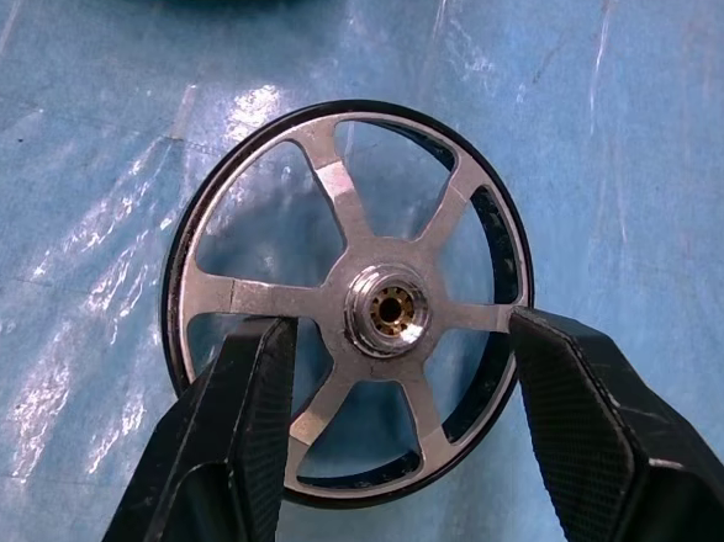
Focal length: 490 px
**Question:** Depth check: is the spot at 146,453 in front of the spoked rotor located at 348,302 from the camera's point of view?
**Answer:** Yes.

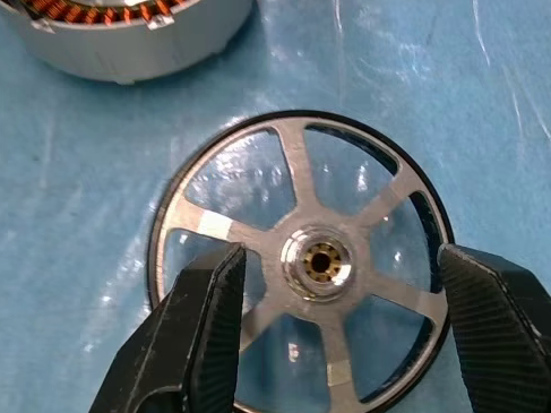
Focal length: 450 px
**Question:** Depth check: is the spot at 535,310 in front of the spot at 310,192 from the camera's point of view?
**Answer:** Yes.

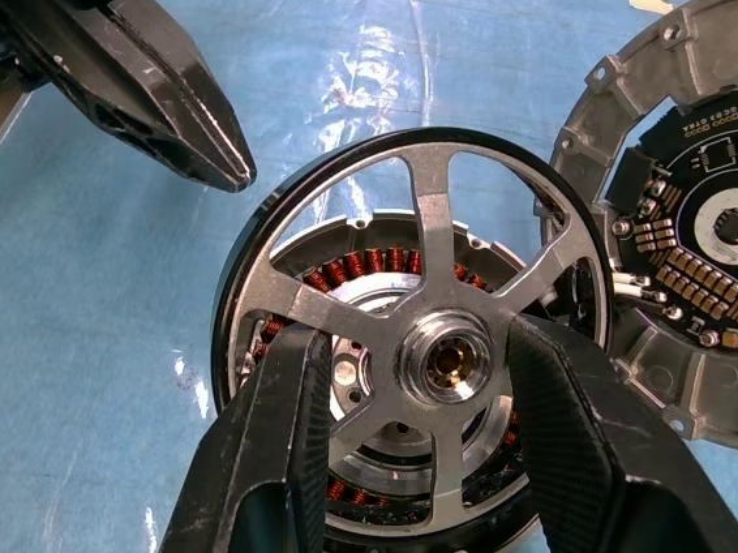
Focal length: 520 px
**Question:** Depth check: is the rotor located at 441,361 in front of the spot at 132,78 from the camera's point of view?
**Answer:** Yes.

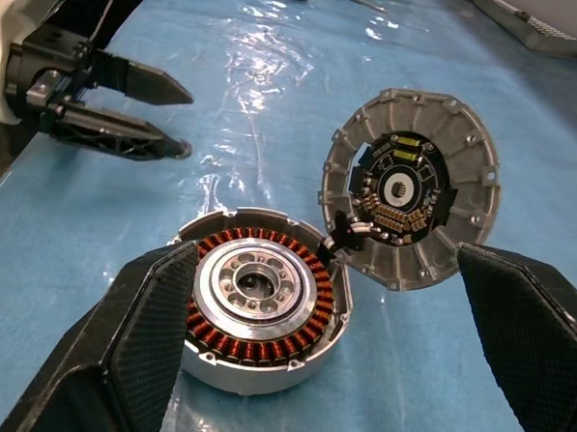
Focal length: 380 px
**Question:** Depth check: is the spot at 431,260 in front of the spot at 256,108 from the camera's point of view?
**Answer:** Yes.

